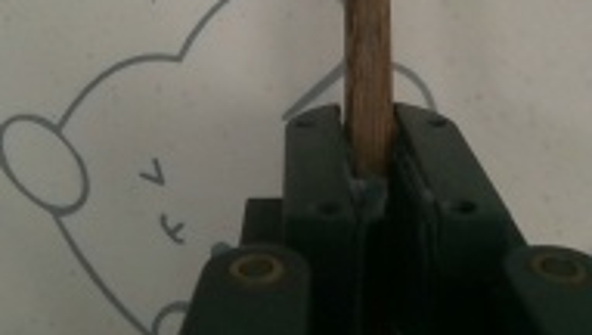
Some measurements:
Find the depth of pixel 292,134. (in cm) Answer in JSON.

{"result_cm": 9.6}

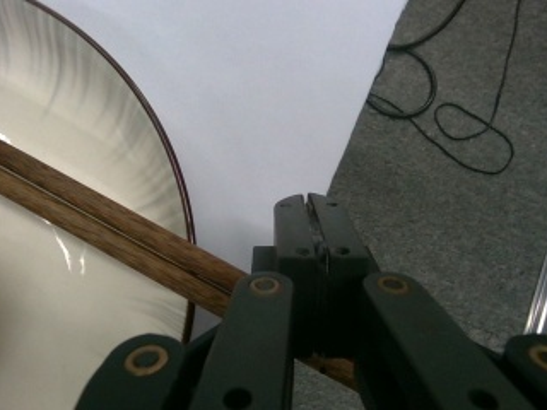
Find the depth of pixel 238,152. (in cm) Answer in JSON.

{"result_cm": 14.8}

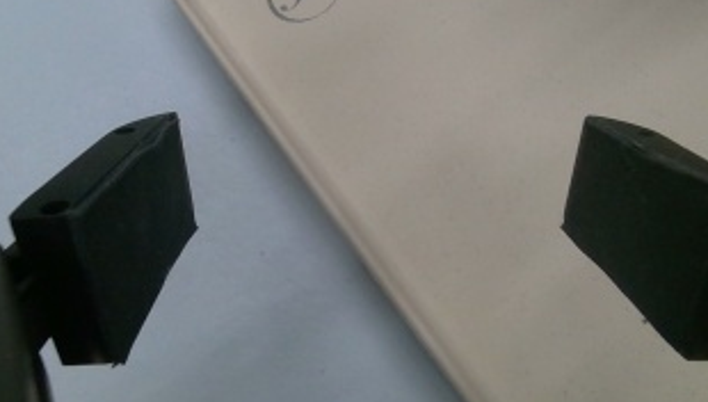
Find the depth of pixel 320,320. (in cm) Answer in JSON.

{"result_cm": 15.7}

